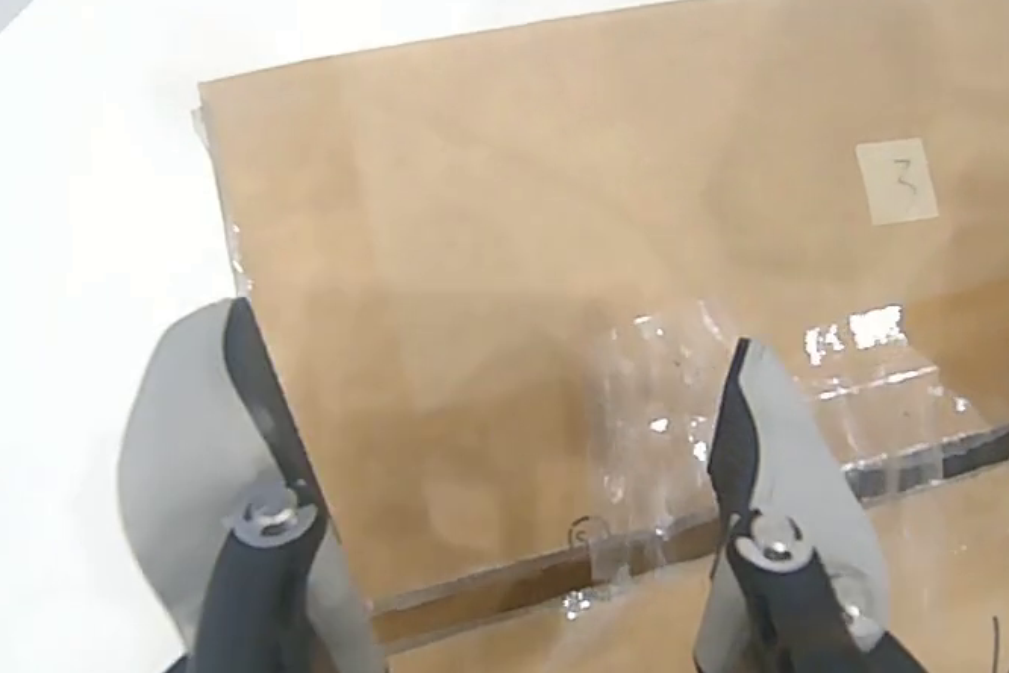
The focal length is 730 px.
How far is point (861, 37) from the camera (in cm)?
17.4
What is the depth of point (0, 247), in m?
0.29
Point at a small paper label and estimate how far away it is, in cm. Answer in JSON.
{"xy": [897, 176], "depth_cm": 17.4}
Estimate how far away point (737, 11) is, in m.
0.17
